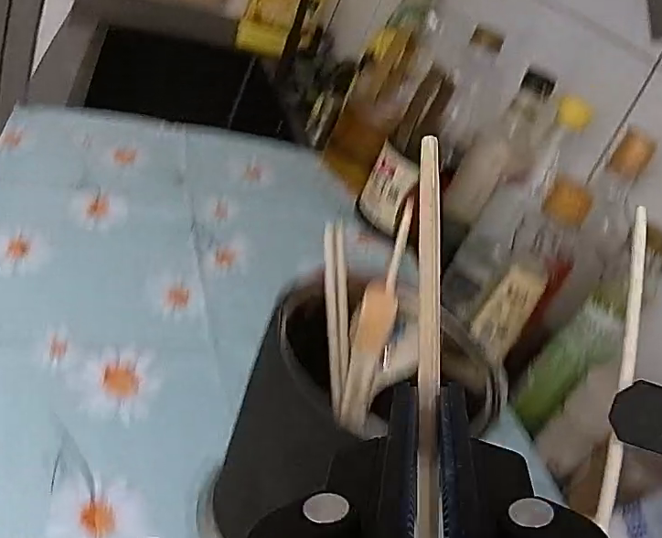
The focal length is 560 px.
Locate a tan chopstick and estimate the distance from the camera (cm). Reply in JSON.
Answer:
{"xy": [429, 308], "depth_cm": 13.0}

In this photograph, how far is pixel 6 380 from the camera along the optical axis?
33.1cm

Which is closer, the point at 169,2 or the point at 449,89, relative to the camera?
the point at 449,89

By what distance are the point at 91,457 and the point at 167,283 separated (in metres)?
0.18

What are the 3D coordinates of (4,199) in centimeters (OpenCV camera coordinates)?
(-31.1, -6.1, 46.5)

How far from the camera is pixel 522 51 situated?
58.3cm

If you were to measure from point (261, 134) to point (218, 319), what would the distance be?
22.17 inches

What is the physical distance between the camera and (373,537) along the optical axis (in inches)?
3.04

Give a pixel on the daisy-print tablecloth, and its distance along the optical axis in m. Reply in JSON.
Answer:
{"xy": [62, 308], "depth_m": 0.399}

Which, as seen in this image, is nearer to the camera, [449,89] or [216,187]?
[449,89]

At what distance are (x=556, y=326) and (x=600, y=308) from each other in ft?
0.19

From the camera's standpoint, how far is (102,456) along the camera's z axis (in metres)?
0.32

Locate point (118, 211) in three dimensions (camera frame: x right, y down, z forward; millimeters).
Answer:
(-205, -53, 513)

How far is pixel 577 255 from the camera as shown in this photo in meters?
0.43

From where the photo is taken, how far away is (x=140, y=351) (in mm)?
396

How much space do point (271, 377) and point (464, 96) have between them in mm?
439

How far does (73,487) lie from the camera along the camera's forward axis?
0.29 m

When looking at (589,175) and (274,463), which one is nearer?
(274,463)

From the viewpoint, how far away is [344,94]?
0.83m
